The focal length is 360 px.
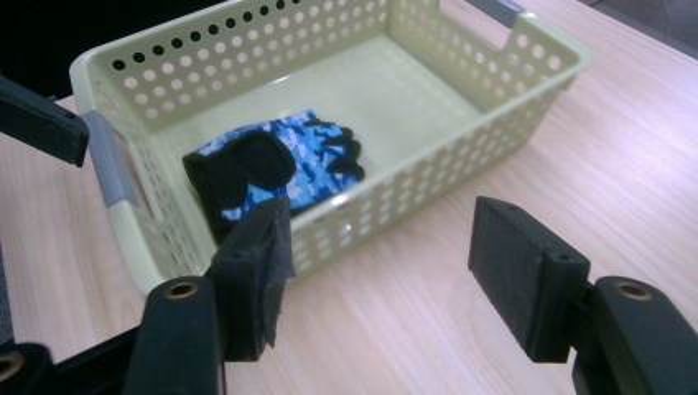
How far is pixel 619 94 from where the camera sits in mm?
310

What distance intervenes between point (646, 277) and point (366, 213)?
18.7cm

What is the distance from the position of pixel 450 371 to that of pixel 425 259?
0.070 m

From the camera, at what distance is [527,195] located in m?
0.265

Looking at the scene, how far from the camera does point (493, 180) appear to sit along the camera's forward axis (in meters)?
0.273

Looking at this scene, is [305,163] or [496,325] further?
[305,163]

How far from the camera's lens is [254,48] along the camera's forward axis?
1.055 ft

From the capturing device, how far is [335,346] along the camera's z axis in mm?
219

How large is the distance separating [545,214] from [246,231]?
0.241 meters

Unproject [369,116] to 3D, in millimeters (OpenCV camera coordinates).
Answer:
(19, -72, 319)

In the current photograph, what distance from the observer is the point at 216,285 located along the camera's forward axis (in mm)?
67

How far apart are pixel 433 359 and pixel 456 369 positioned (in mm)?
14

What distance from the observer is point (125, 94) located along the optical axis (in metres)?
0.288

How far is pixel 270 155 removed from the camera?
0.270 meters

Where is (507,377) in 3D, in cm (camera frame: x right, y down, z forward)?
(9.2, 10.4, 20.4)

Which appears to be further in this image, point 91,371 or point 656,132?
point 656,132

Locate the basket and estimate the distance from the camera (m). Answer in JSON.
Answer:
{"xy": [428, 186], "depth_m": 0.239}

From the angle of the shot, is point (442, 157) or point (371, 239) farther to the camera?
point (371, 239)

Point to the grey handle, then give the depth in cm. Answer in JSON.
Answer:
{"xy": [109, 158], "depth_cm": 20.0}
